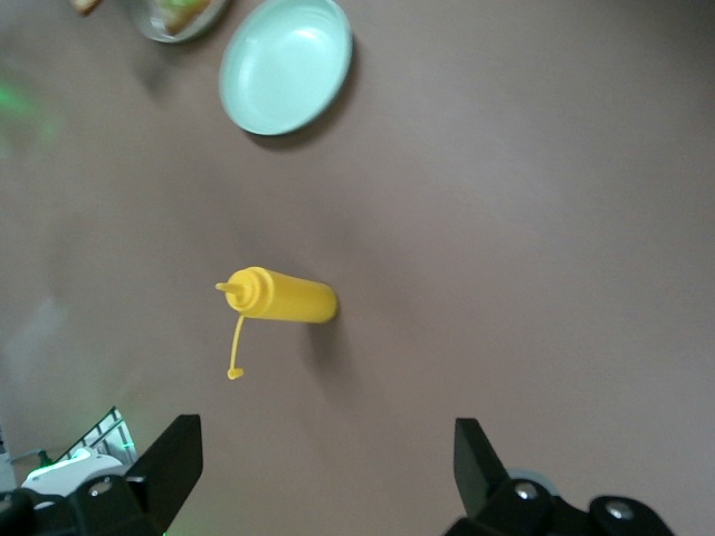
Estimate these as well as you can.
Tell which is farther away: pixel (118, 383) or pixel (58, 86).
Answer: Pixel (58, 86)
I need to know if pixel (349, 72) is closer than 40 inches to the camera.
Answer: Yes
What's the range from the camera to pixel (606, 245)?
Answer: About 16 inches
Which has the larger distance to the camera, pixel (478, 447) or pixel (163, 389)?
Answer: Pixel (163, 389)
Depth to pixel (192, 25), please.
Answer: About 26 inches
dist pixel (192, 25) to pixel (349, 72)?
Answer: About 12 inches
